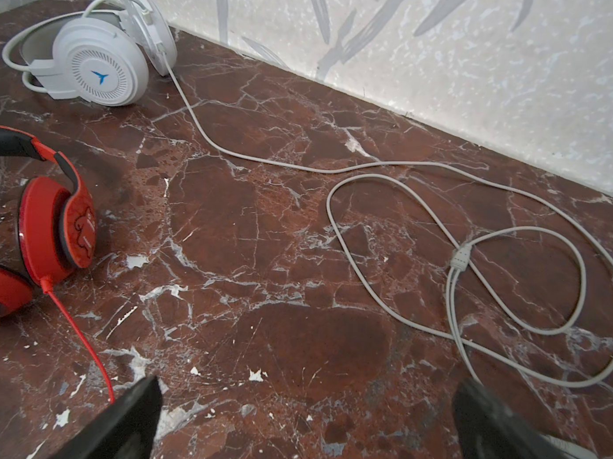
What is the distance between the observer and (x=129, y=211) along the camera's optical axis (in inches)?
12.69

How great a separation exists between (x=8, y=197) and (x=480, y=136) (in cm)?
61.8

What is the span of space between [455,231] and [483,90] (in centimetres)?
21.7

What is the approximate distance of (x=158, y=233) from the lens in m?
0.310

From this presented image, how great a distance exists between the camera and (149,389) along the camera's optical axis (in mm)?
89

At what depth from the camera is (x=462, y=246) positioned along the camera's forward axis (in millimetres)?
335

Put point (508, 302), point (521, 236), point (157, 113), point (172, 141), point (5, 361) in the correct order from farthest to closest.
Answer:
1. point (157, 113)
2. point (172, 141)
3. point (521, 236)
4. point (508, 302)
5. point (5, 361)

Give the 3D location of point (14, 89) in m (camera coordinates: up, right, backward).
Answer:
(0.186, -0.413, -0.412)

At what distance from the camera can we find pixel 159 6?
57.5 centimetres

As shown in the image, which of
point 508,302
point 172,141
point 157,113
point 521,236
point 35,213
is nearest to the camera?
point 35,213

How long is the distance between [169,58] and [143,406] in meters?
0.464

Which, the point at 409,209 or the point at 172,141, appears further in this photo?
the point at 172,141

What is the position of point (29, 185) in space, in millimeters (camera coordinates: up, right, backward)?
(32, -212, -225)

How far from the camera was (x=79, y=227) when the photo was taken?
0.805 ft

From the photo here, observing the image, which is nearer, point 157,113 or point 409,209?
point 409,209

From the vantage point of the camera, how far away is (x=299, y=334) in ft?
0.885

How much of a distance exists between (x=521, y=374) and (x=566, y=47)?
35.4 cm

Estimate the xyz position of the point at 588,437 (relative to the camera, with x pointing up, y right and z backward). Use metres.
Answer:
(-0.157, 0.228, -0.247)

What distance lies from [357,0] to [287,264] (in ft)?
1.209

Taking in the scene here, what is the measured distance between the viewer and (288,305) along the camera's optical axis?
0.282 metres

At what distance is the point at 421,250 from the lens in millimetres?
328

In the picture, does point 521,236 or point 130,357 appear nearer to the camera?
point 130,357

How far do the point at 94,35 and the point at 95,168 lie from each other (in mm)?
141
